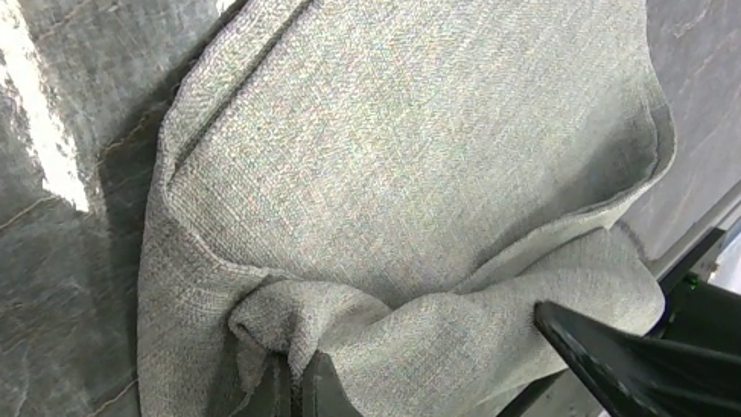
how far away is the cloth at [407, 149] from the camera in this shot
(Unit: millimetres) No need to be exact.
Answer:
It's 173mm away.
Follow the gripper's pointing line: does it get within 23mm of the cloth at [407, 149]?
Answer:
No.
